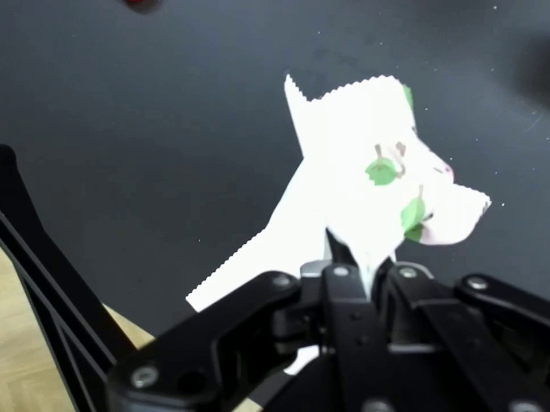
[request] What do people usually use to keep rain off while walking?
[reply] An umbrella
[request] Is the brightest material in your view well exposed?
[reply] No, it's overexposed and washed out
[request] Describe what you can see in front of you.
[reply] My black gripper is at a crumpled white cloth with green leaf prints and zigzag edges, lying on a dark surface, with a bit of light wood-look surface at the lower left.
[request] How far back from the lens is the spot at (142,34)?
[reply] I'd say 47.3 cm.
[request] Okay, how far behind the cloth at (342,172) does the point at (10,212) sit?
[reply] The gap is 14.4 cm.
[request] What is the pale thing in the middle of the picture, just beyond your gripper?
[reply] A white cloth with zigzag edges
